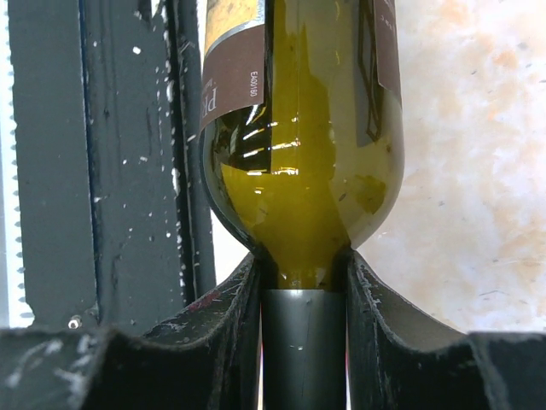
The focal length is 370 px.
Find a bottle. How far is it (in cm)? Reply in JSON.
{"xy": [300, 141], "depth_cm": 10.5}
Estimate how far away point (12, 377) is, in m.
0.031
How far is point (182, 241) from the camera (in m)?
0.256
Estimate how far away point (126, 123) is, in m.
0.260
